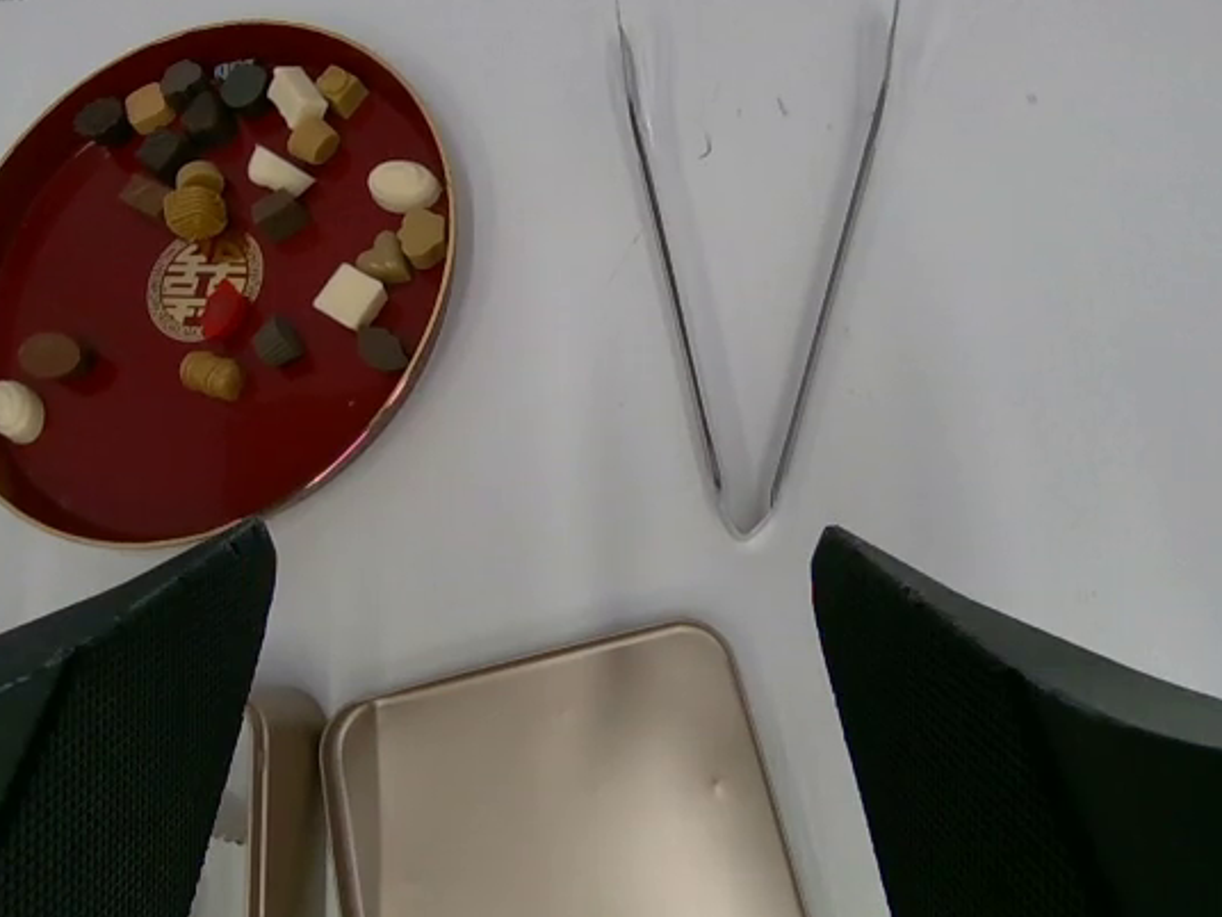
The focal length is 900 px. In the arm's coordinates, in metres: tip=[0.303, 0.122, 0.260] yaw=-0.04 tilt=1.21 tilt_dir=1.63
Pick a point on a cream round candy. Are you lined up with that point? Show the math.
Cream round candy: pixel (402, 188)
Spot straight below the gripper: (688, 669)
Gap right in the image ≈ -0.134 m
Gap up in the image ≈ 0.239 m
Image right, in the arm's axes = (cos(yaw), sin(yaw)) = (cos(-0.04), sin(-0.04)) = (0.999, -0.040)
Image up, in the arm's axes = (-sin(yaw), cos(yaw)) = (0.040, 0.999)
Move = gap right × image right + gap up × image up = -0.134 × (0.999, -0.040) + 0.239 × (0.040, 0.999) = (-0.124, 0.244) m
Goal = tip + move = (0.303, 0.122) + (-0.124, 0.244) = (0.179, 0.366) m
Length of the move = √((-0.124)² + 0.244²) = 0.274 m
Lined up (within 0.02 m)? 0.274 ≥ 0.02, so no
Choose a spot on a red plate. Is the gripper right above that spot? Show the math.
Red plate: pixel (137, 457)
Spot straight below the gripper: (688, 669)
Gap right in the image ≈ -0.276 m
Gap up in the image ≈ 0.107 m
Image right, in the arm's axes = (cos(yaw), sin(yaw)) = (cos(-0.04), sin(-0.04)) = (0.999, -0.040)
Image up, in the arm's axes = (-sin(yaw), cos(yaw)) = (0.040, 0.999)
Move = gap right × image right + gap up × image up = -0.276 × (0.999, -0.040) + 0.107 × (0.040, 0.999) = (-0.271, 0.118) m
Goal = tip + move = (0.303, 0.122) + (-0.271, 0.118) = (0.032, 0.240) m
Length of the move = √((-0.271)² + 0.118²) = 0.296 m
Lined up (within 0.02 m)? 0.296 ≥ 0.02, so no
